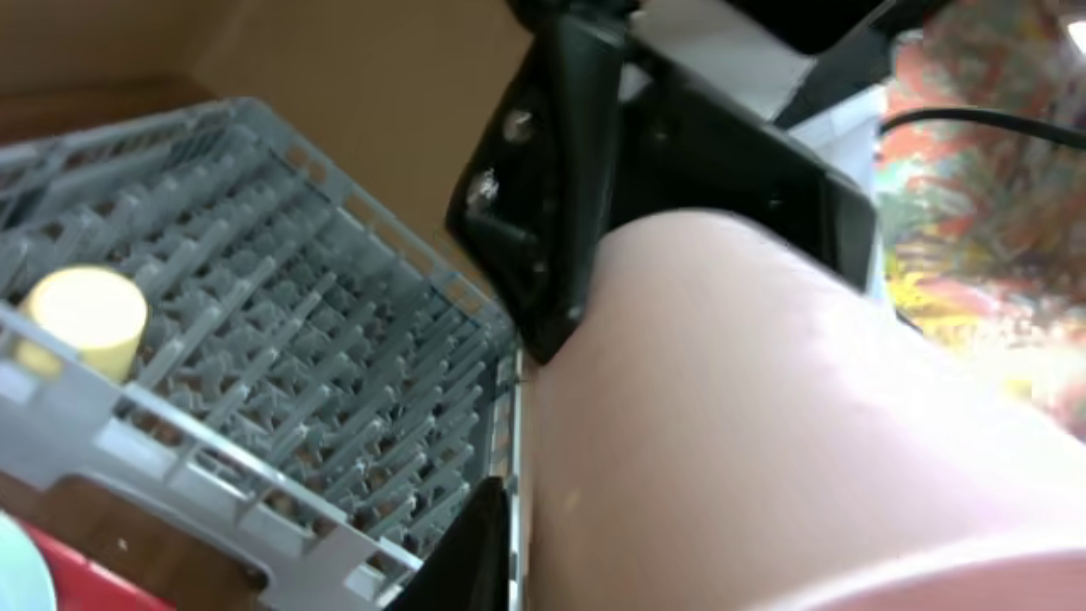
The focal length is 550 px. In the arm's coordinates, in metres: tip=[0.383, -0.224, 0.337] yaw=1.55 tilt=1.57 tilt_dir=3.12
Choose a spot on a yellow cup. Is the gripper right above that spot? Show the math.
Yellow cup: pixel (85, 314)
Going straight down, the gripper lands: below the image
Gap right in the image ~ -0.148 m
Gap up in the image ~ 0.219 m
Image right, in the arm's axes = (cos(yaw), sin(yaw)) = (cos(1.55), sin(1.55)) = (0.021, 1.000)
Image up, in the arm's axes = (-sin(yaw), cos(yaw)) = (-1.000, 0.021)
Move = gap right * image right + gap up * image up = -0.148 * (0.021, 1.000) + 0.219 * (-1.000, 0.021) = (-0.222, -0.143) m
New position = tip + move = (0.383, -0.224) + (-0.222, -0.143) = (0.161, -0.367) m
Distance to move = sqrt((-0.222)**2 + (-0.143)**2) = 0.264 m
Lined up (within 0.02 m)? 0.264 >= 0.02, so no
